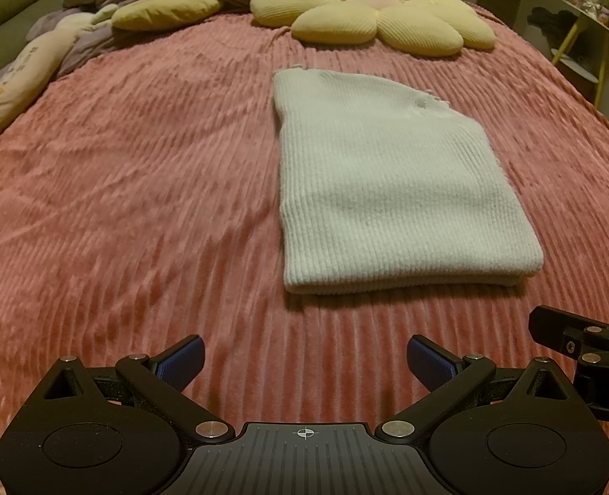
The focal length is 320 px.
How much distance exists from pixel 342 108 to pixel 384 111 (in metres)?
0.06

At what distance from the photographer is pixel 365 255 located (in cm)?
20.2

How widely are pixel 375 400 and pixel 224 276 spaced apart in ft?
0.46

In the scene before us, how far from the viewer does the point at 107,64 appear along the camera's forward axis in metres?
0.55

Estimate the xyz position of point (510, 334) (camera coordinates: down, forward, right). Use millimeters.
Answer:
(65, 201, 160)

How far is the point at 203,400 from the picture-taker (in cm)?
18.3

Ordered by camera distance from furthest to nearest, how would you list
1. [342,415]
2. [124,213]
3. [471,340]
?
[124,213] → [471,340] → [342,415]

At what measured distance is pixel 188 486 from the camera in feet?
0.13

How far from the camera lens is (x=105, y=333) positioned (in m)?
0.21

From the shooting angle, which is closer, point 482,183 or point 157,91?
point 482,183

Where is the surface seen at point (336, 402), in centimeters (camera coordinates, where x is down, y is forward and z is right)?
(9.6, 18.0, 2.0)

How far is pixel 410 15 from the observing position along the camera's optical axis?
0.44 metres

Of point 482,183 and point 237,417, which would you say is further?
point 482,183

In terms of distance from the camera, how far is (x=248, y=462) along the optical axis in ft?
0.16

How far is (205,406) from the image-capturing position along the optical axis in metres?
0.18

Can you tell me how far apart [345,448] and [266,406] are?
145mm

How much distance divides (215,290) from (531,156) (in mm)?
394

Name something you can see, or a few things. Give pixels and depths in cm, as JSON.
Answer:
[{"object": "white ribbed knit garment", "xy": [392, 192], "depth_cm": 21.8}, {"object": "pink ribbed bedspread", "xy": [134, 192], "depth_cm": 29.6}]
